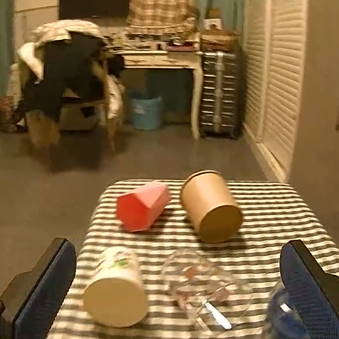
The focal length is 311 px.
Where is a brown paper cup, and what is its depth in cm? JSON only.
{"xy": [211, 206], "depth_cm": 43.8}
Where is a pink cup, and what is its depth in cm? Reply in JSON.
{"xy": [141, 204], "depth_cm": 46.4}
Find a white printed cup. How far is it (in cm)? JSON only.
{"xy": [115, 286], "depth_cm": 29.2}
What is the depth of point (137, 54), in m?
2.310
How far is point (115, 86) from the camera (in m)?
1.993
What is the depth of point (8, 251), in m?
1.133
